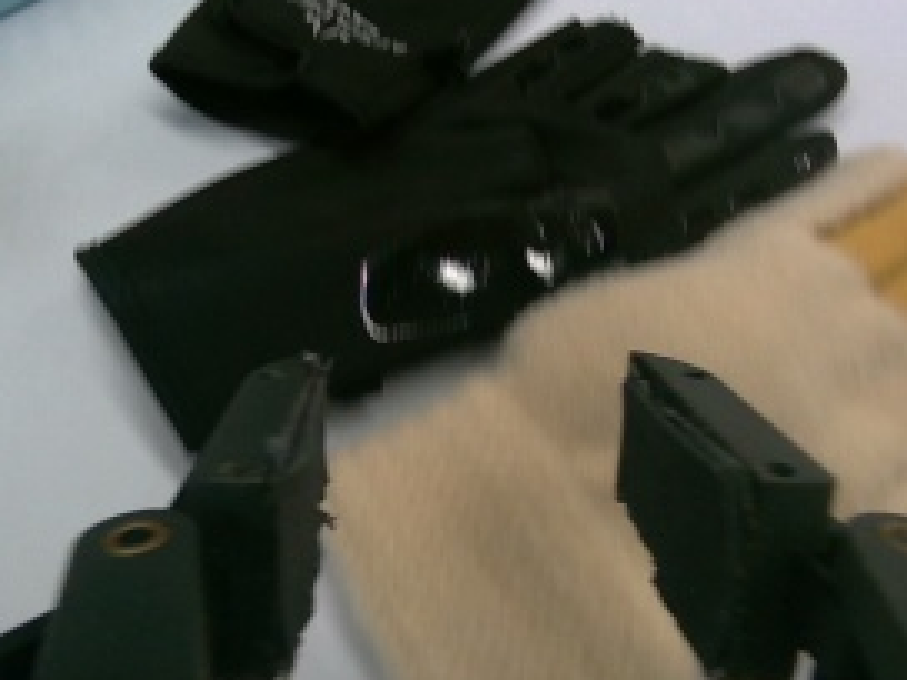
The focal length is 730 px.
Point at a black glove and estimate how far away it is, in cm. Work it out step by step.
Position in the image: (308, 55)
Endpoints: (158, 55), (478, 55)
Size in pixels = 478 - 158 = 320 px
Real size ≈ 10.1 cm
Depth = focal length * real size / size in pixels = 730 * 10.1 / 320 = 23.0 cm
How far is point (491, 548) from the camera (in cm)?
14.1
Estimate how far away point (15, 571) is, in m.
0.167
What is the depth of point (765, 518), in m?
0.069
